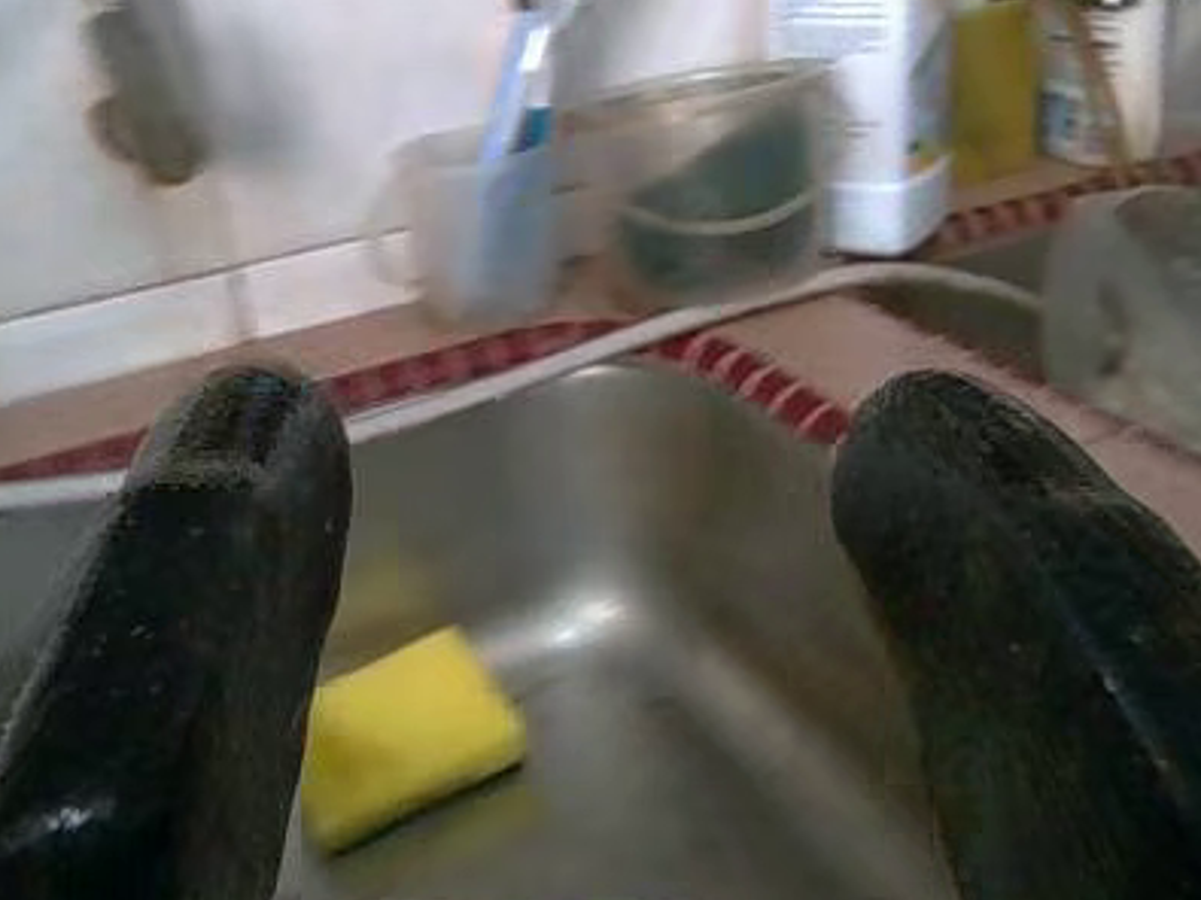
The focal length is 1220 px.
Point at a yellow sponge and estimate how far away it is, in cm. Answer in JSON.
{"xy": [411, 731], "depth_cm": 50.1}
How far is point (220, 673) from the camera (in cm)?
6.5
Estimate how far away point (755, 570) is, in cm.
49.2
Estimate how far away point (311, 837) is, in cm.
48.5
